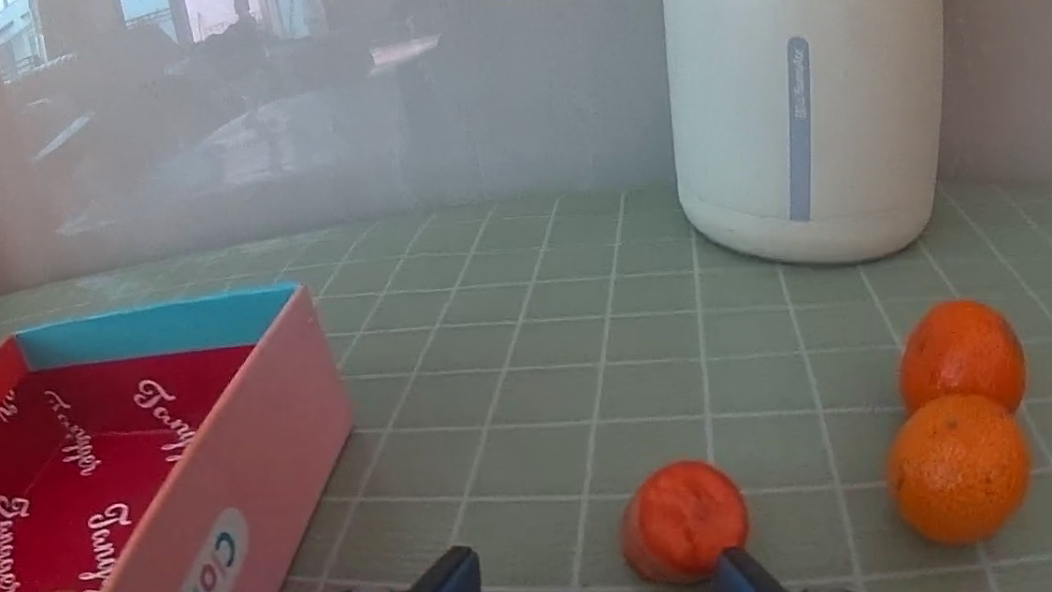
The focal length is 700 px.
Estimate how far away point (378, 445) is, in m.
0.231
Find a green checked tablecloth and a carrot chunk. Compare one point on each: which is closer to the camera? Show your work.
Green checked tablecloth: at (522, 343), depth: about 27.0 cm
Carrot chunk: at (686, 523), depth: about 16.1 cm
Compare the depths: 16.1 < 27.0
Answer: carrot chunk
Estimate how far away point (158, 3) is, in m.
0.349
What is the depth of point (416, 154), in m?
0.411
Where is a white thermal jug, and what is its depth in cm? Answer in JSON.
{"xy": [802, 45], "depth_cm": 23.5}
